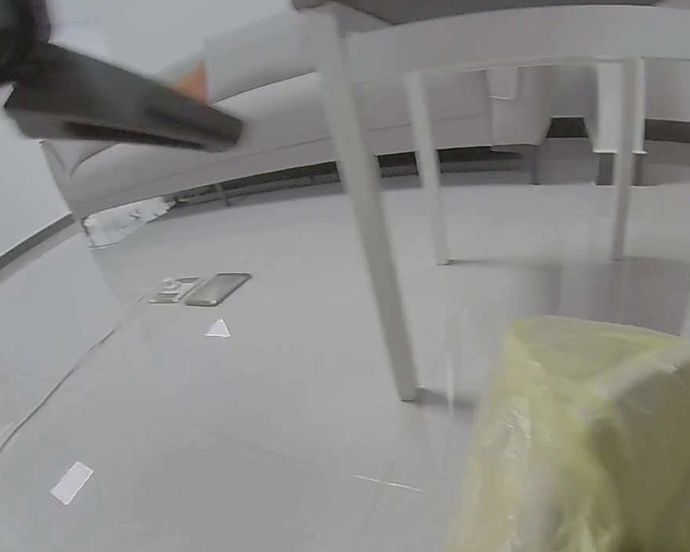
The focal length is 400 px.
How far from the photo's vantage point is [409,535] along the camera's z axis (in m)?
0.319

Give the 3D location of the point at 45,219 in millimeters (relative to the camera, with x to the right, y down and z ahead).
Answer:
(-2507, -585, 3081)

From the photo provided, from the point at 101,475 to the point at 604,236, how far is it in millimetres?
1009

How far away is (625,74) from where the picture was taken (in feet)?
1.762

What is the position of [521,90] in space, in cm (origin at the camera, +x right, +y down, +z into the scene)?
(44.1, -50.0, 98.3)

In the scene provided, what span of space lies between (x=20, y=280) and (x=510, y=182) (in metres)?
2.428

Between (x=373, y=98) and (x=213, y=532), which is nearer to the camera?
(x=213, y=532)

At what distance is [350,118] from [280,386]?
1.253ft

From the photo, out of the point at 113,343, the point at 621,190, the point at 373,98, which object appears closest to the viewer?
the point at 621,190

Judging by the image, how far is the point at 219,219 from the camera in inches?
63.51

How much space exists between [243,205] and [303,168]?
0.958ft

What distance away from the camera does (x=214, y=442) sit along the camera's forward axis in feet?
1.661

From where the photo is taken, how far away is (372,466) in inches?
15.95

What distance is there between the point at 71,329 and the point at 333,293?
80.2cm

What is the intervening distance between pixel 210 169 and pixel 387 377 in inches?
53.92

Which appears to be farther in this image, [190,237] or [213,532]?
[190,237]

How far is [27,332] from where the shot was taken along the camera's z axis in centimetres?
116.1

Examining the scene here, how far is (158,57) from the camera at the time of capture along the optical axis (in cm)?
231.7

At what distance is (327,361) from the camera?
1.977 feet

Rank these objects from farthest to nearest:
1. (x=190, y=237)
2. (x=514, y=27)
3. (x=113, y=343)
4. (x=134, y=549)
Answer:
(x=190, y=237), (x=113, y=343), (x=134, y=549), (x=514, y=27)

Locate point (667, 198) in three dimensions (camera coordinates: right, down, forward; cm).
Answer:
(82.3, -24.5, 87.9)

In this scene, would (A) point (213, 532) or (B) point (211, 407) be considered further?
(B) point (211, 407)

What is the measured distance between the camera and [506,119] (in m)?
1.039
